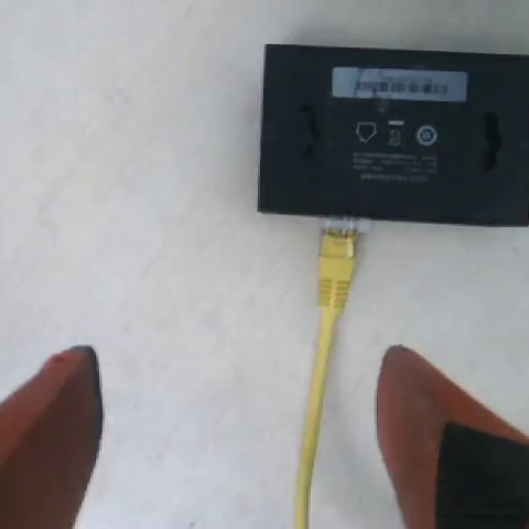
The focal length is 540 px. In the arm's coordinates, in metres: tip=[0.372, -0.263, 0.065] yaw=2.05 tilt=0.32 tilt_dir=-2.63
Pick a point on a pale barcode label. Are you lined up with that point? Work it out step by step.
Pale barcode label: at (353, 83)
Where the gripper would land: (241, 323)
Gap right in the picture ≈ 0.032 m
Gap up in the picture ≈ 0.077 m
Picture right, in the arm's axes = (cos(yaw), sin(yaw)) = (cos(2.05), sin(2.05)) = (-0.461, 0.887)
Picture up, in the arm's axes = (-sin(yaw), cos(yaw)) = (-0.887, -0.461)
Move = gap right × picture right + gap up × picture up = 0.032 × (-0.461, 0.887) + 0.077 × (-0.887, -0.461) = (-0.083, -0.007) m
New position = tip + move = (0.372, -0.263) + (-0.083, -0.007) = (0.289, -0.270) m
Distance to move = √((-0.083)² + (-0.007)²) = 0.083 m
Lined up (within 0.02 m)? 0.083 ≥ 0.02, so no
